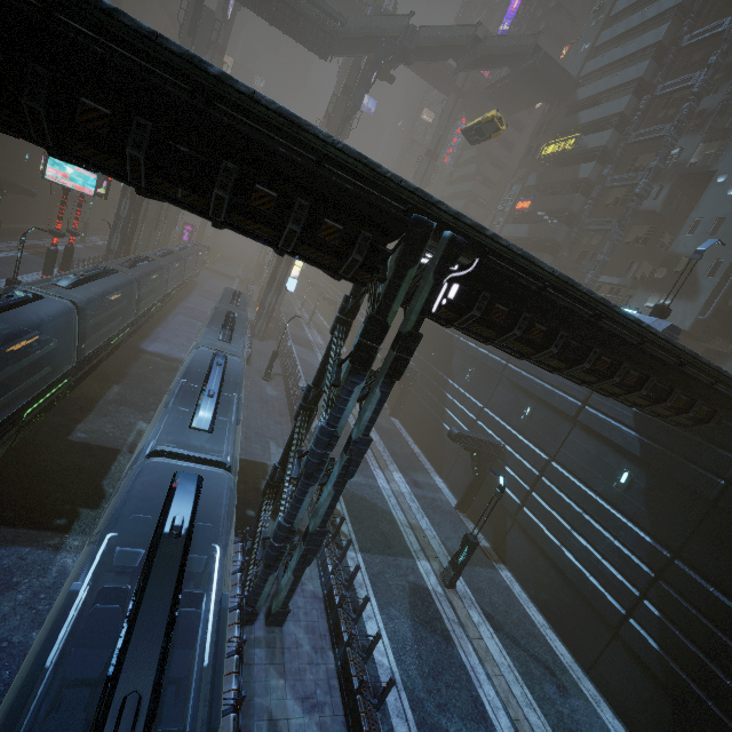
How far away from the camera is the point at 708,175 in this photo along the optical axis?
28.6 meters

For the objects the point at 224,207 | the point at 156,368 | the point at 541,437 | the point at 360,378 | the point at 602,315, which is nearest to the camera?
the point at 224,207

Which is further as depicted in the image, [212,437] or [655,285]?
[655,285]

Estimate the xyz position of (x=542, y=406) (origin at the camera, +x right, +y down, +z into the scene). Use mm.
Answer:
(9649, 2217, 19984)

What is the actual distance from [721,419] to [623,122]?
34.7m

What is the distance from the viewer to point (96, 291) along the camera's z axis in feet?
67.8

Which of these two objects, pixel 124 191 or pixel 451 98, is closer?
pixel 124 191

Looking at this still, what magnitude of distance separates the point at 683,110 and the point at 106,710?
44785 mm

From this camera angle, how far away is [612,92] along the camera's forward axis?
3566 cm

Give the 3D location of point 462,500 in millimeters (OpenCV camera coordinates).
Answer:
(5818, 8090, 22031)

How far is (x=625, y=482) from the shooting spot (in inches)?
597

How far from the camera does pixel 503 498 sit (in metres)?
20.1

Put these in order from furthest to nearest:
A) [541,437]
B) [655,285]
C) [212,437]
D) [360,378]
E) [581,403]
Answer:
[655,285] → [541,437] → [581,403] → [212,437] → [360,378]

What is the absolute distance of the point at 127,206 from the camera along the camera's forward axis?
3081 centimetres

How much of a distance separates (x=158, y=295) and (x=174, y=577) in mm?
29830

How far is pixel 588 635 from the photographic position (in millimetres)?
14734

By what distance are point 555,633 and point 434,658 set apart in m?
7.15

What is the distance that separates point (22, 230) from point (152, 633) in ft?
168

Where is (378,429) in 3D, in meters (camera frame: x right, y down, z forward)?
(0.95, 5.02, 28.95)

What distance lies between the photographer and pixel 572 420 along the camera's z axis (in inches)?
717

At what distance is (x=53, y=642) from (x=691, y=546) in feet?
57.8

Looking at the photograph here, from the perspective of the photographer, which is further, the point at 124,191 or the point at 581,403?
the point at 124,191

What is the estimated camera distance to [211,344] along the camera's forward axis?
18641 millimetres
